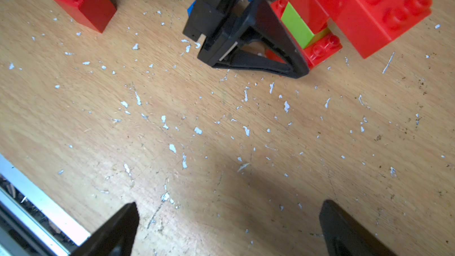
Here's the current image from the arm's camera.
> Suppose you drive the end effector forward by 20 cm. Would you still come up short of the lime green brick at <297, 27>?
No
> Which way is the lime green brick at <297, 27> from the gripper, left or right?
Right
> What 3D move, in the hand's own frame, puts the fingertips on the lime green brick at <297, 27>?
Right: 5.6 cm, up: 7.1 cm and forward: 9.8 cm
